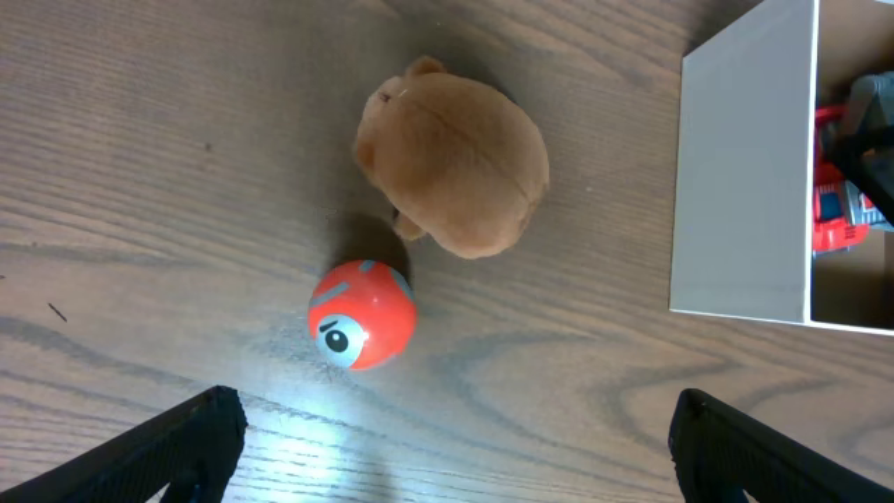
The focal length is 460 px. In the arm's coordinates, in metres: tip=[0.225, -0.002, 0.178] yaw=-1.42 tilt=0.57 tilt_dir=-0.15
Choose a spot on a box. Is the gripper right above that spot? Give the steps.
Box: at (780, 63)
Where the gripper would land: (396, 340)
Gap right in the image: about 0.198 m
Gap up in the image: about 0.149 m
Image right, in the arm's axes = (cos(yaw), sin(yaw)) = (cos(-1.42), sin(-1.42)) = (0.150, -0.989)
Image up, in the arm's axes = (-sin(yaw), cos(yaw)) = (0.989, 0.150)
Move = gap right * image right + gap up * image up = 0.198 * (0.150, -0.989) + 0.149 * (0.989, 0.150) = (0.177, -0.173) m
Goal = tip + move = (0.225, -0.002) + (0.177, -0.173) = (0.402, -0.175) m
Length of the move = sqrt(0.177^2 + (-0.173)^2) = 0.248 m
Lined up (within 0.02 m)? 0.248 >= 0.02, so no
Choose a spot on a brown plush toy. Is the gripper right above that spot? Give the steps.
Brown plush toy: at (451, 148)
Where the gripper would land: (396, 340)
Gap right in the image: about 0.022 m
Gap up in the image: about 0.093 m
Image right, in the arm's axes = (cos(yaw), sin(yaw)) = (cos(-1.42), sin(-1.42)) = (0.150, -0.989)
Image up, in the arm's axes = (-sin(yaw), cos(yaw)) = (0.989, 0.150)
Move = gap right * image right + gap up * image up = 0.022 * (0.150, -0.989) + 0.093 * (0.989, 0.150) = (0.095, -0.008) m
Goal = tip + move = (0.225, -0.002) + (0.095, -0.008) = (0.320, -0.010) m
Length of the move = sqrt(0.095^2 + (-0.008)^2) = 0.095 m
Lined up (within 0.02 m)? 0.095 >= 0.02, so no
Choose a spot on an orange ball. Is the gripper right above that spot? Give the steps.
Orange ball: at (361, 313)
Where the gripper would land: (396, 340)
Gap right in the image: about -0.018 m
Gap up in the image: about 0.014 m
Image right, in the arm's axes = (cos(yaw), sin(yaw)) = (cos(-1.42), sin(-1.42)) = (0.150, -0.989)
Image up, in the arm's axes = (-sin(yaw), cos(yaw)) = (0.989, 0.150)
Move = gap right * image right + gap up * image up = -0.018 * (0.150, -0.989) + 0.014 * (0.989, 0.150) = (0.011, 0.020) m
Goal = tip + move = (0.225, -0.002) + (0.011, 0.020) = (0.236, 0.018) m
Length of the move = sqrt(0.011^2 + 0.020^2) = 0.023 m
Lined up (within 0.02 m)? 0.023 >= 0.02, so no
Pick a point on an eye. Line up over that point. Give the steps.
Eye: at (340, 330)
Where the gripper would land: (396, 340)
Gap right in the image: about -0.029 m
Gap up in the image: about 0.005 m
Image right, in the arm's axes = (cos(yaw), sin(yaw)) = (cos(-1.42), sin(-1.42)) = (0.150, -0.989)
Image up, in the arm's axes = (-sin(yaw), cos(yaw)) = (0.989, 0.150)
Move = gap right * image right + gap up * image up = -0.029 * (0.150, -0.989) + 0.005 * (0.989, 0.150) = (0.001, 0.029) m
Goal = tip + move = (0.225, -0.002) + (0.001, 0.029) = (0.226, 0.027) m
Length of the move = sqrt(0.001^2 + 0.029^2) = 0.029 m
Lined up before the move (within 0.02 m)? 0.029 >= 0.02, so no
